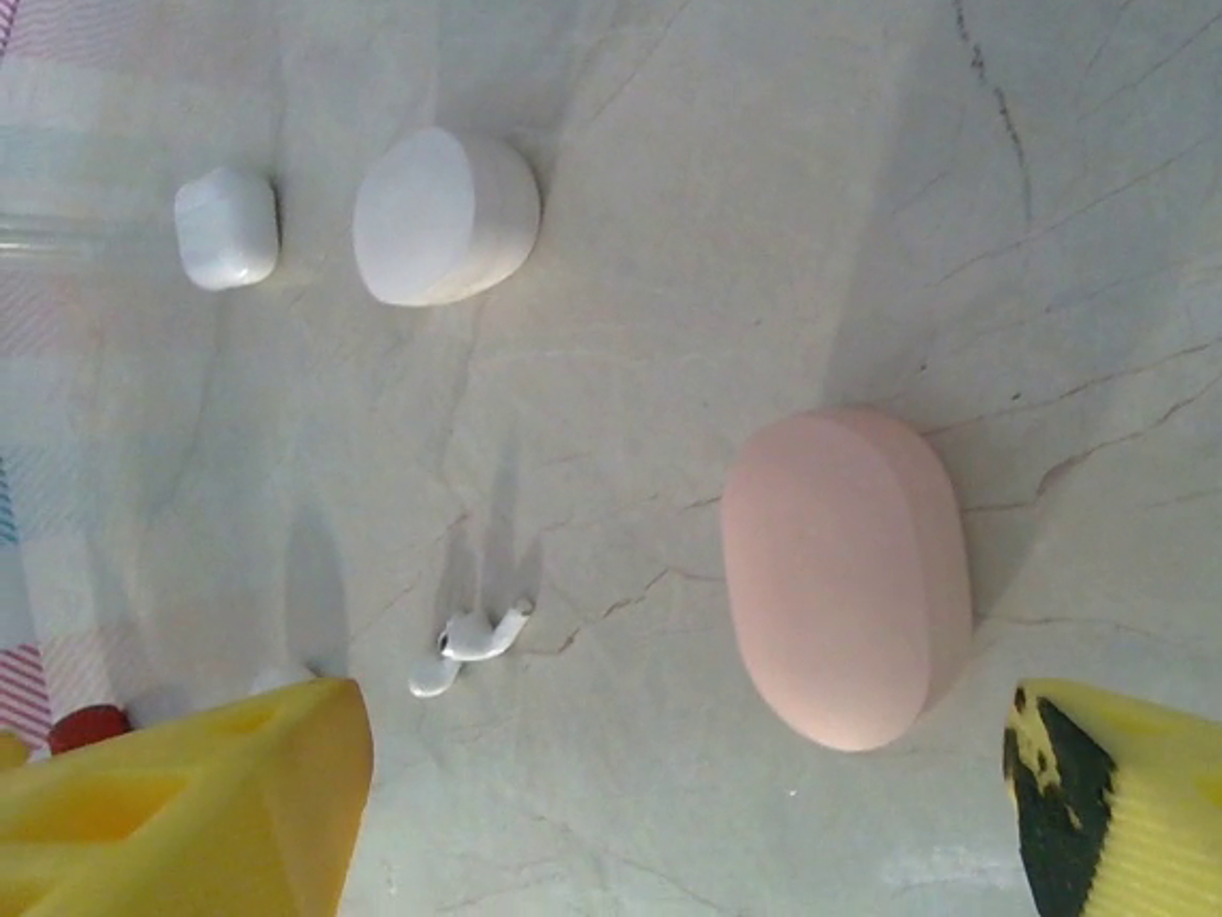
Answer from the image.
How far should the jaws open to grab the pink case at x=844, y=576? 4.4 cm
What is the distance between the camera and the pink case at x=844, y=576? 14.2 cm
